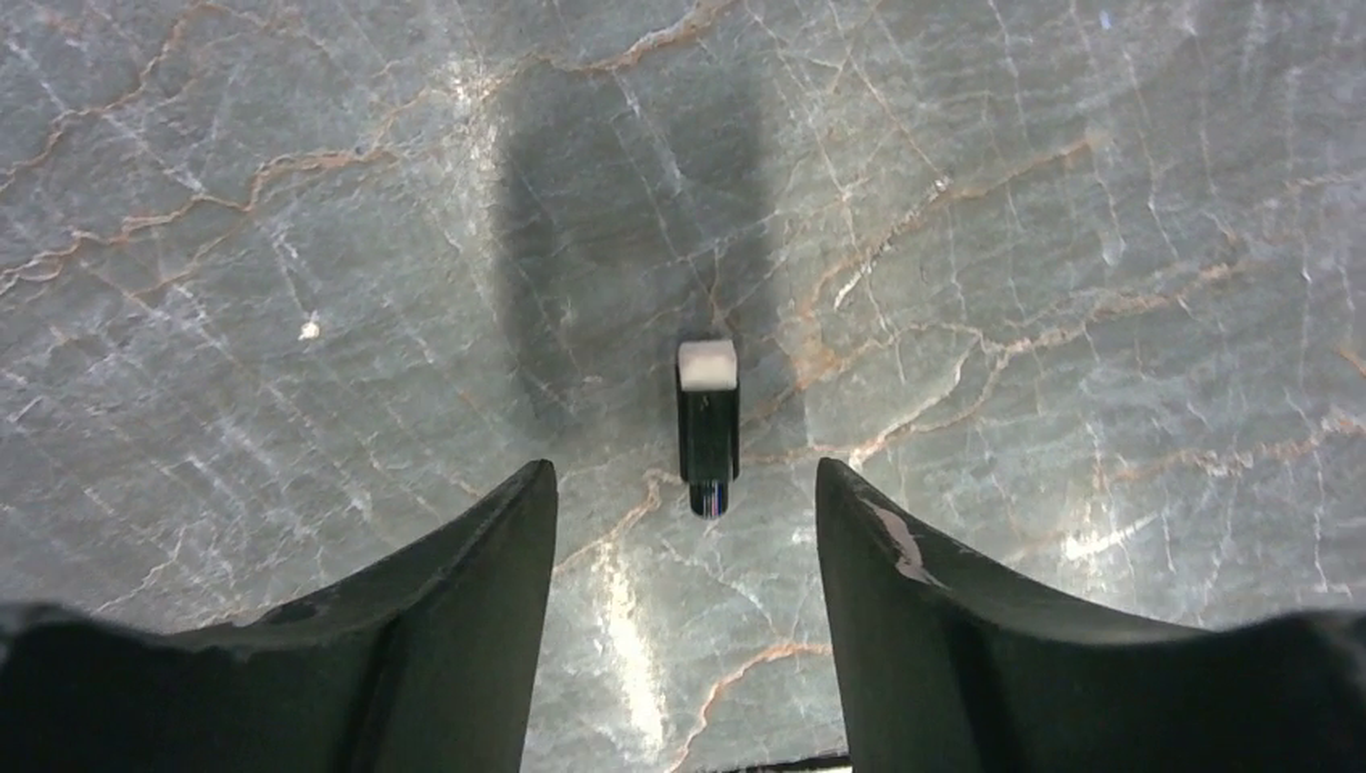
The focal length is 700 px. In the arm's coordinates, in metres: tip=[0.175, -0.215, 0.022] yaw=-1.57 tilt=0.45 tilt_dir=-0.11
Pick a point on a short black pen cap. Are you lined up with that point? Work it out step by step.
Short black pen cap: at (706, 422)
Where the gripper would land: (684, 475)
Offset right in the picture ≈ 0.005 m
Offset up in the picture ≈ 0.014 m
Picture right, in the arm's axes = (cos(yaw), sin(yaw)) = (cos(-1.57), sin(-1.57)) = (0.001, -1.000)
Picture up, in the arm's axes = (-sin(yaw), cos(yaw)) = (1.000, 0.001)
Move = offset right × picture right + offset up × picture up = 0.005 × (0.001, -1.000) + 0.014 × (1.000, 0.001) = (0.014, -0.005) m
New position = tip + move = (0.175, -0.215) + (0.014, -0.005) = (0.189, -0.220) m
Length of the move = √(0.014² + (-0.005)²) = 0.015 m
Lined up (within 0.02 m)? 0.015 < 0.02, so yes
